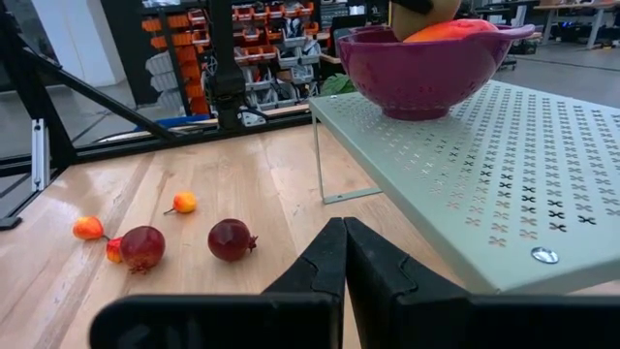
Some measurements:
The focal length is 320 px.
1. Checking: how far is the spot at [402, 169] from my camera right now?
The spot at [402, 169] sits 20.8 cm from the camera.
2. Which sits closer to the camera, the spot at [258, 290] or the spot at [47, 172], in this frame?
Between the spot at [258, 290] and the spot at [47, 172], the one closer to the camera is the spot at [258, 290].
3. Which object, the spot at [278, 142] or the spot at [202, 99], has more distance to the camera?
Ranking the spot at [278, 142] and the spot at [202, 99] by depth, the farther comes out as the spot at [202, 99].
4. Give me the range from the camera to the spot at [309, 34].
The distance between the lens and the spot at [309, 34] is 229.0 cm.
